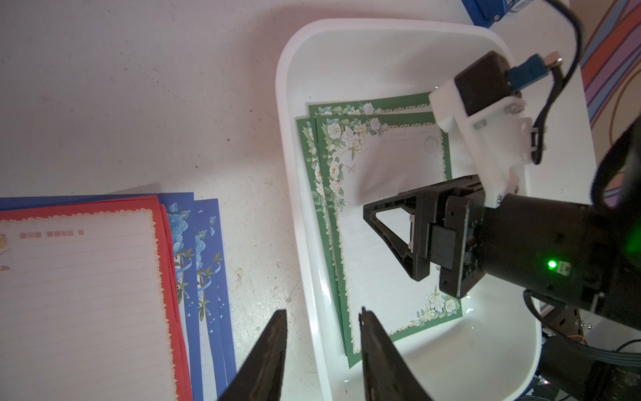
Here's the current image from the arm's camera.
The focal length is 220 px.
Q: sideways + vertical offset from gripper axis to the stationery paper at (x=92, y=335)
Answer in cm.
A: Go 18.7 cm left and 8.8 cm down.
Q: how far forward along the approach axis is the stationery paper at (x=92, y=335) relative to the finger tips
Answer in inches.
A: 2.1 in in the pointing direction.
